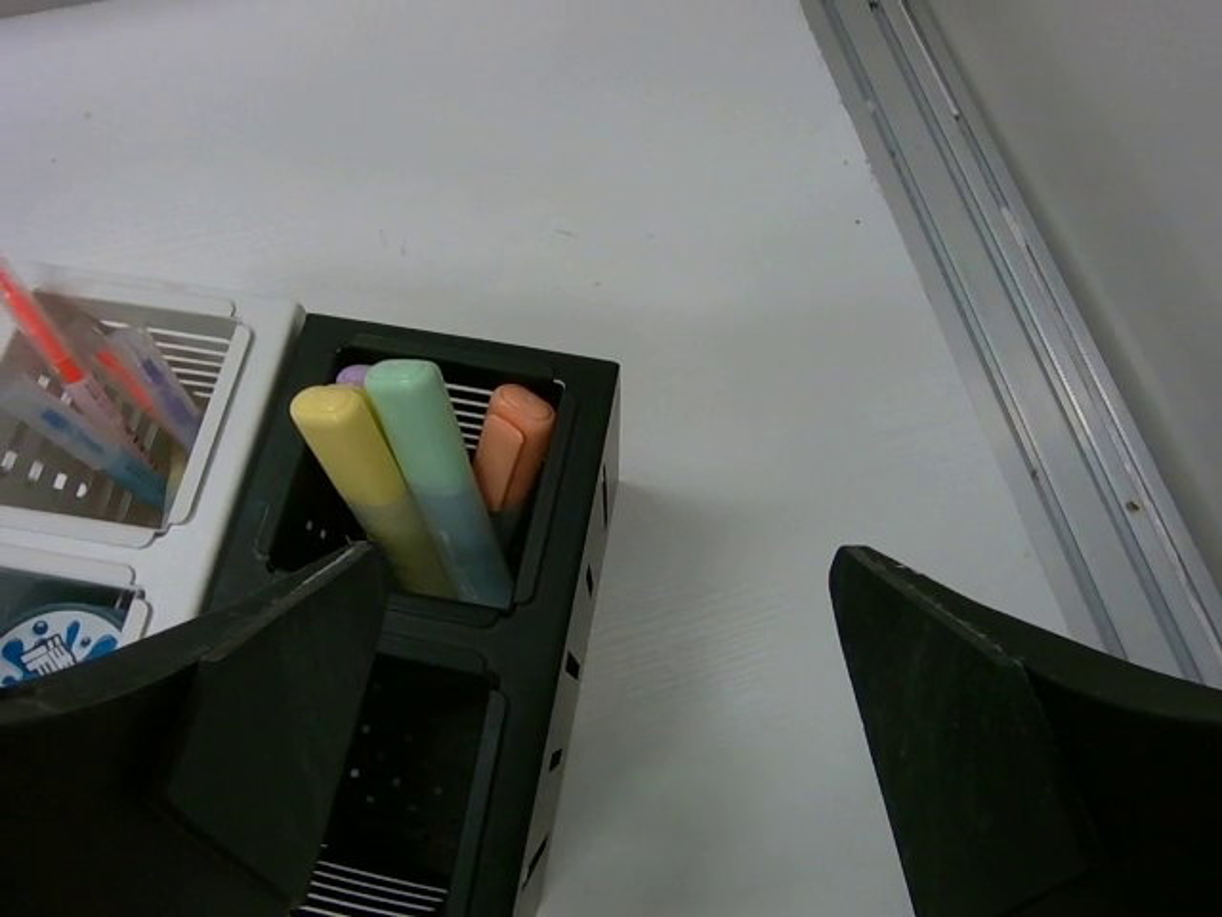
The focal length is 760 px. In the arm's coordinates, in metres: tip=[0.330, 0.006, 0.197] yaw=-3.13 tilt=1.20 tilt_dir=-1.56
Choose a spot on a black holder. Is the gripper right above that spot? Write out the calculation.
Black holder: pixel (564, 631)
Going straight down, the gripper lands at: (615, 652)
Offset right in the image ≈ -0.013 m
Offset up in the image ≈ -0.006 m, after correcting for the viewing angle (in raw pixels, the point is above the landing spot)
Image right, in the arm's axes = (cos(yaw), sin(yaw)) = (cos(-3.13), sin(-3.13)) = (-1.000, -0.012)
Image up, in the arm's axes = (-sin(yaw), cos(yaw)) = (0.012, -1.000)
Move = offset right × image right + offset up × image up = -0.013 × (-1.000, -0.012) + (-0.006) × (0.012, -1.000) = (0.013, 0.006) m
New position = tip + move = (0.330, 0.006) + (0.013, 0.006) = (0.343, 0.012) m
Distance to move = √(0.013² + 0.006²) = 0.014 m
Lined up (within 0.02 m)? 0.014 < 0.02, so yes
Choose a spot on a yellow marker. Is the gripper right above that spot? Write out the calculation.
Yellow marker: pixel (363, 490)
Going straight down, the gripper lands at: (615, 652)
Offset right in the image ≈ -0.078 m
Offset up in the image ≈ 0.039 m
Image right, in the arm's axes = (cos(yaw), sin(yaw)) = (cos(-3.13), sin(-3.13)) = (-1.000, -0.012)
Image up, in the arm's axes = (-sin(yaw), cos(yaw)) = (0.012, -1.000)
Move = offset right × image right + offset up × image up = -0.078 × (-1.000, -0.012) + 0.039 × (0.012, -1.000) = (0.078, -0.038) m
New position = tip + move = (0.330, 0.006) + (0.078, -0.038) = (0.408, -0.032) m
Distance to move = √(0.078² + (-0.038)²) = 0.087 m
Lined up (within 0.02 m)? 0.087 ≥ 0.02, so no
